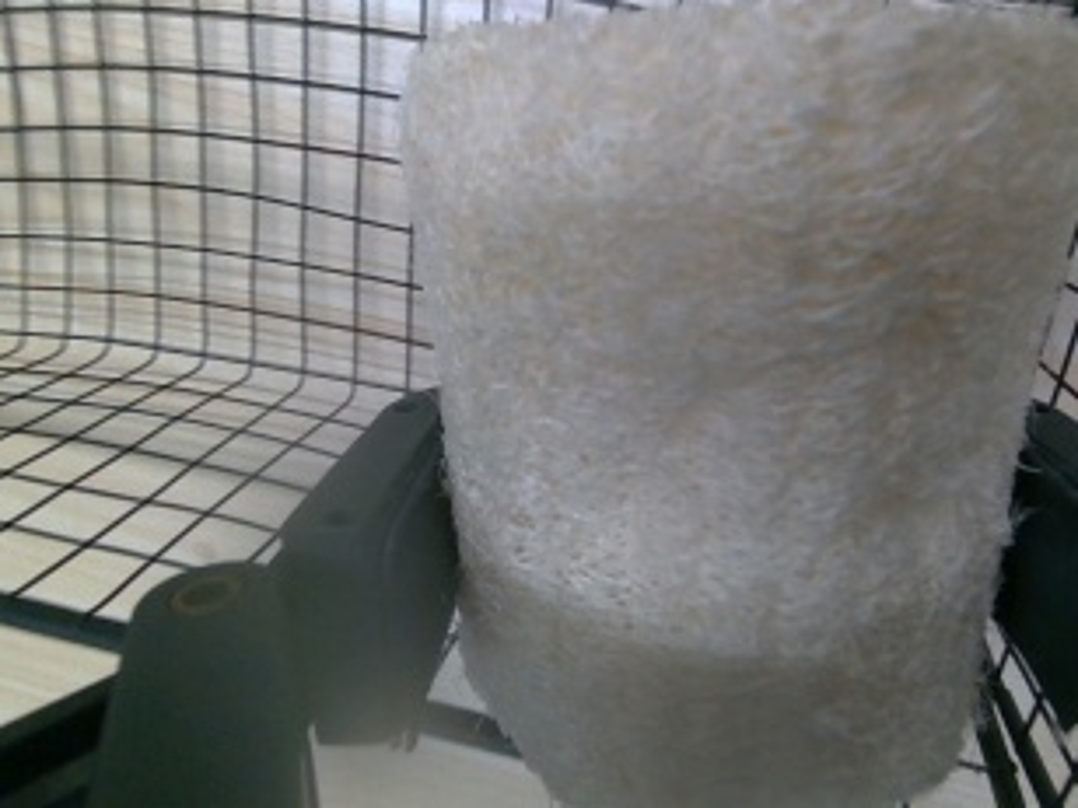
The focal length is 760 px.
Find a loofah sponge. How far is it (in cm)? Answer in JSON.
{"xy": [743, 404], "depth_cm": 5.9}
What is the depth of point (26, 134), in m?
0.180
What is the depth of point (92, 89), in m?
0.173
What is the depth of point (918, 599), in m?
0.068
